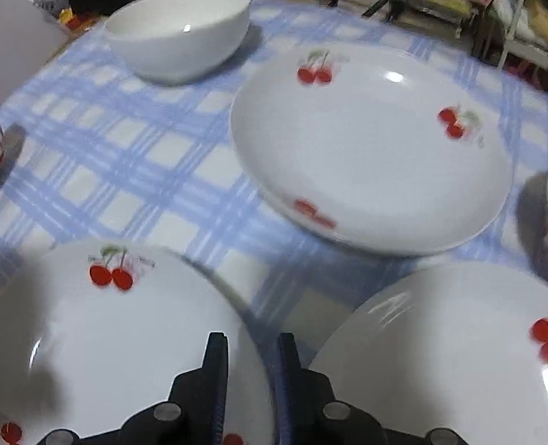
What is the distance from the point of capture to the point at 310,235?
20.7 centimetres

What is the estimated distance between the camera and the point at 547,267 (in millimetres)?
184

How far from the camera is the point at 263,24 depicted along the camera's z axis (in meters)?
0.344

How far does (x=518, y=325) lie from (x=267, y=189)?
0.165 meters

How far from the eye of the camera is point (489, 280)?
0.160 m

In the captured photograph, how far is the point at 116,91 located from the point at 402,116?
25.8cm

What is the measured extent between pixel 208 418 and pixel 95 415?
5.19 inches

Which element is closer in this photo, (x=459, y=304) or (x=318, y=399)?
(x=318, y=399)

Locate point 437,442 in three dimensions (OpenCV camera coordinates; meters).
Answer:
(0.037, 0.047, 0.060)

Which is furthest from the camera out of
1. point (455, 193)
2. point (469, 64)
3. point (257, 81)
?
point (469, 64)

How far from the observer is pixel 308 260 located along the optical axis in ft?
0.652

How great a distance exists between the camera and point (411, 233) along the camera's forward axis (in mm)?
198

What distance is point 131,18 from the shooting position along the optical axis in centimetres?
29.6

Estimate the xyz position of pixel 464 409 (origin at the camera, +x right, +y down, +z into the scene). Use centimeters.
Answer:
(10.4, 9.6, 14.9)

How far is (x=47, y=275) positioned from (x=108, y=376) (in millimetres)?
69

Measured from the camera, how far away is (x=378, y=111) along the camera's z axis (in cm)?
25.8

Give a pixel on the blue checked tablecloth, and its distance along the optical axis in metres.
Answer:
(148,161), 0.246 metres

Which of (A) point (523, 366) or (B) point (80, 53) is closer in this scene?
(A) point (523, 366)

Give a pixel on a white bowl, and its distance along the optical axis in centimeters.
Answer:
(177,35), 23.8 centimeters
